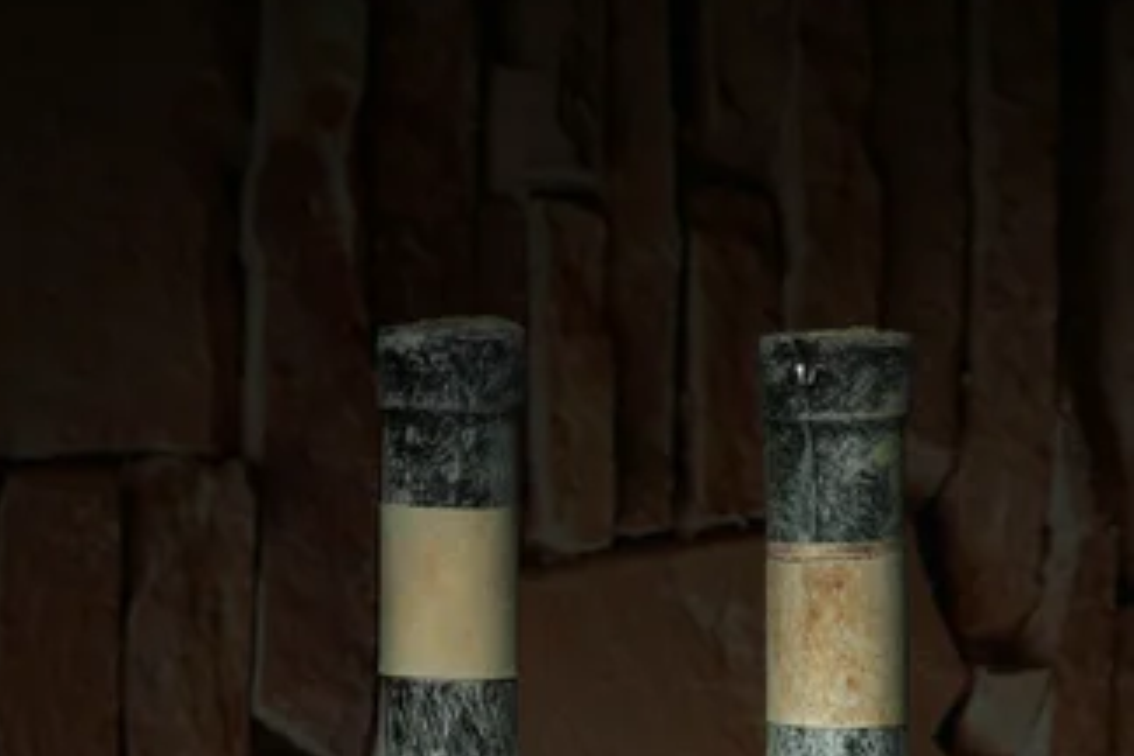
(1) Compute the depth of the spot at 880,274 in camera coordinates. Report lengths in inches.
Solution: It's about 56.4 in away.
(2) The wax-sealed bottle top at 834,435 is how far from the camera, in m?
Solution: It's roughly 1.278 m from the lens.
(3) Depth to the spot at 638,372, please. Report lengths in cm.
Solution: Depth: 143.9 cm.
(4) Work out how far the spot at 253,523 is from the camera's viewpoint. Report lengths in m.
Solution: Somewhere near 1.441 m.
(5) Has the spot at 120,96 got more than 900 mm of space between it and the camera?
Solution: Yep
